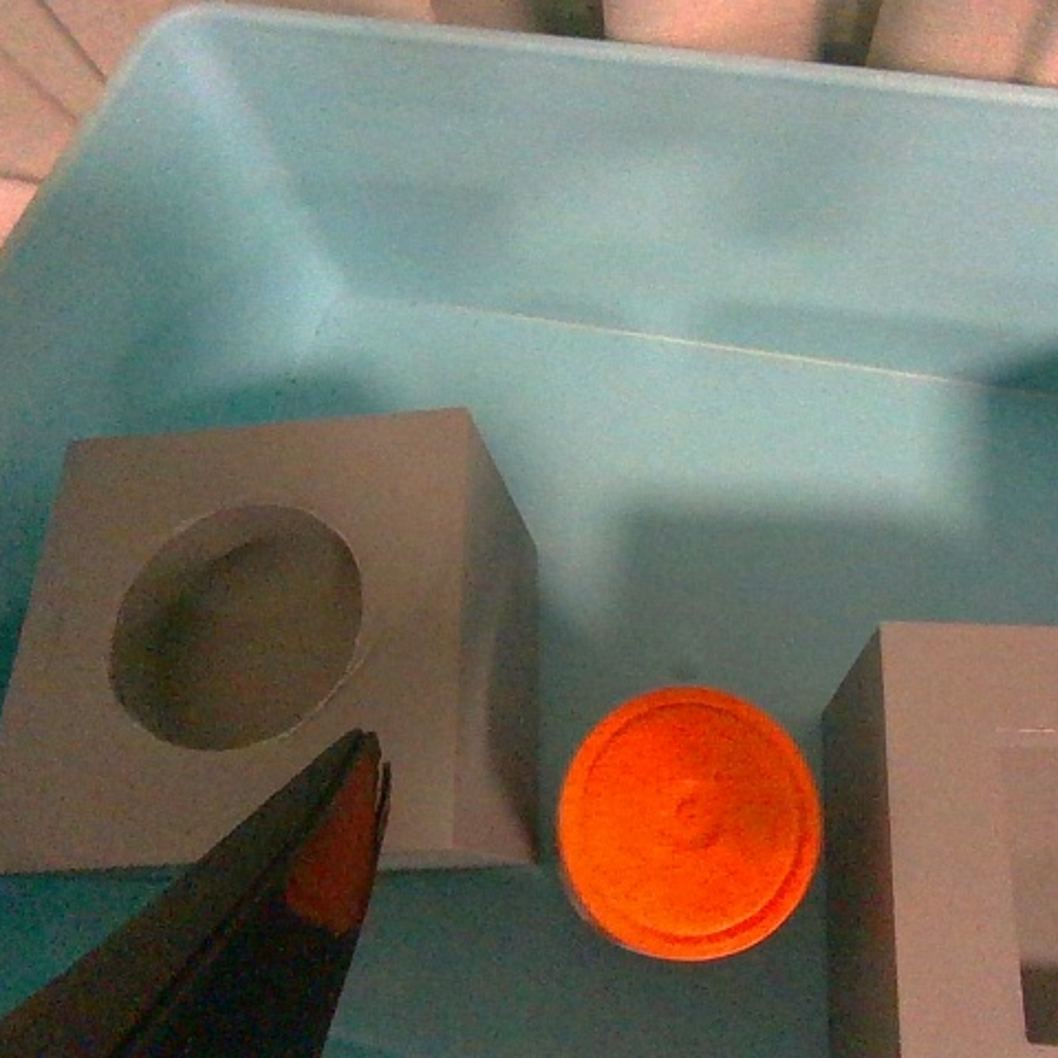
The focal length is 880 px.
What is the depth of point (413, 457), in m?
0.19
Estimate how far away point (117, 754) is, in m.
0.17
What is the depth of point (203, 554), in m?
0.19
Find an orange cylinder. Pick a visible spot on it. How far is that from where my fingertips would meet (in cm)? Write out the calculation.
Where the fingertips would meet: at (707, 736), depth ≈ 10.0 cm
Orange cylinder: at (693, 821), depth ≈ 15.9 cm
Ahead = object depth − fingertip depth = 15.9 − 10.0 = 5.9 cm
Right of the fingertips ≈ 0.2 cm
Down from the fingertips ≈ 2.8 cm
Total distance = √(ahead² + right² + down²) = √(5.9² + 0.2² + 2.8²) = 6.5 cm
